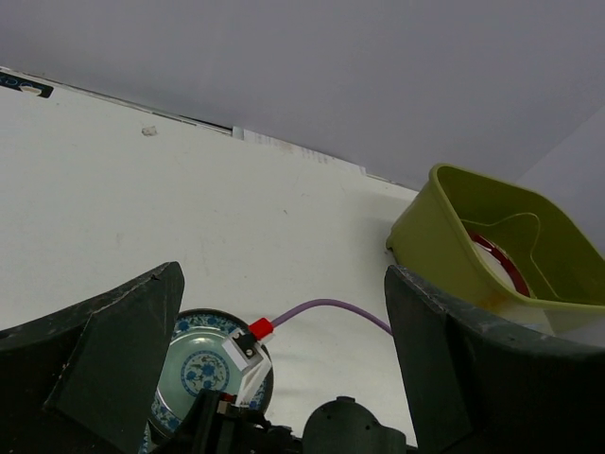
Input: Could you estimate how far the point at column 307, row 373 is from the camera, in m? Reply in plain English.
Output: It's about 0.47 meters away.
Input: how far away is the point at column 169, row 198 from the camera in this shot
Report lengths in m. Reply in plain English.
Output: I'd estimate 0.55 meters.
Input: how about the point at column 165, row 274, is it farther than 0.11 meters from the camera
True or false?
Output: True
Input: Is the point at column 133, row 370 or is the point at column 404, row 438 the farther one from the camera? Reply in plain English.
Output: Farther: the point at column 404, row 438
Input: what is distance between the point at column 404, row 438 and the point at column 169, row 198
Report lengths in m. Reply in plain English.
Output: Straight line: 0.45 meters.
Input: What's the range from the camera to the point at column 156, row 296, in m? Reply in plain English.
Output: 0.13 meters or so.
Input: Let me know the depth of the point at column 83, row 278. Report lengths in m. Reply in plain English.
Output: 0.42 meters, roughly.
